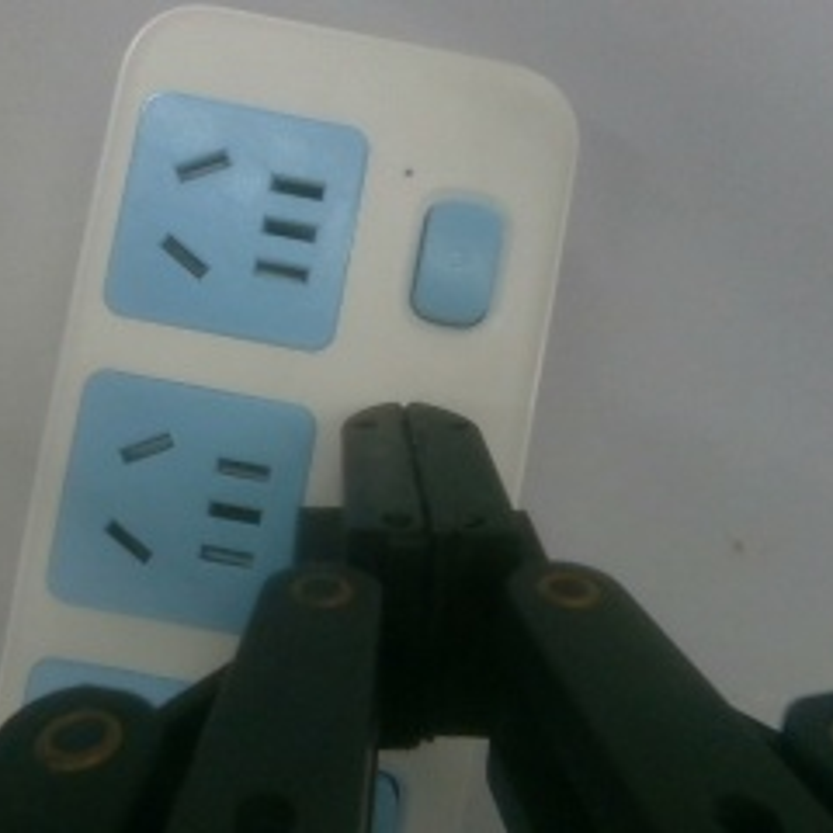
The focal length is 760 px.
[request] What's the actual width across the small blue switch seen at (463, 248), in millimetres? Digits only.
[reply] 11
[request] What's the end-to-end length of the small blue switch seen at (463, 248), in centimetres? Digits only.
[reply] 2
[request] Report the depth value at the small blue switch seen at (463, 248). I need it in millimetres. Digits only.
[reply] 110
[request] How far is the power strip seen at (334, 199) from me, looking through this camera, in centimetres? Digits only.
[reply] 11
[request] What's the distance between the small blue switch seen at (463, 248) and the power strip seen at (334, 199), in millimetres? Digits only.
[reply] 20
